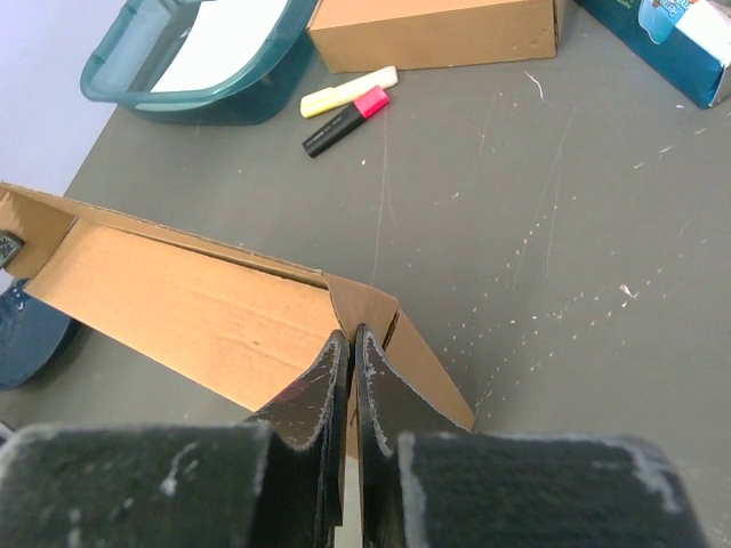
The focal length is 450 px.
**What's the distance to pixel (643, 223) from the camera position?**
33.0 centimeters

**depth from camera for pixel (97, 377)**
50.1 centimeters

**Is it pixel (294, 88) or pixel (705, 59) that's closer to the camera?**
pixel (705, 59)

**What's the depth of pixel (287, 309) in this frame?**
20.2 centimeters

